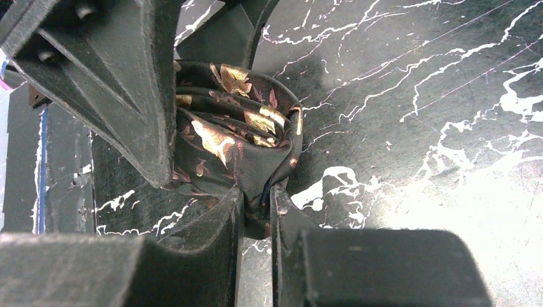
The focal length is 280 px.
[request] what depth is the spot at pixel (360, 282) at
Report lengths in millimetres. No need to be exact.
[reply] 30
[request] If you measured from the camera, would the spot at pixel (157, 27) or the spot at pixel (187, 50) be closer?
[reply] spot at pixel (157, 27)
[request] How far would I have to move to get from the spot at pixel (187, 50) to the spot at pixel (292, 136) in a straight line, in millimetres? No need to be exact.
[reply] 115
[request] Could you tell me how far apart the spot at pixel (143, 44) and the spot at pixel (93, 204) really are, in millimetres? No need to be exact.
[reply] 206
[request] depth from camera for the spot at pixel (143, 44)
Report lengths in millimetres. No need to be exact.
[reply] 104
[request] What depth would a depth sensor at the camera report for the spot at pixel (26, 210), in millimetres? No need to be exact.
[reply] 280
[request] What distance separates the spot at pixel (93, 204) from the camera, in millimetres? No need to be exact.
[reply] 251
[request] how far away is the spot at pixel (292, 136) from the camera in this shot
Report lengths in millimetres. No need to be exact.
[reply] 134
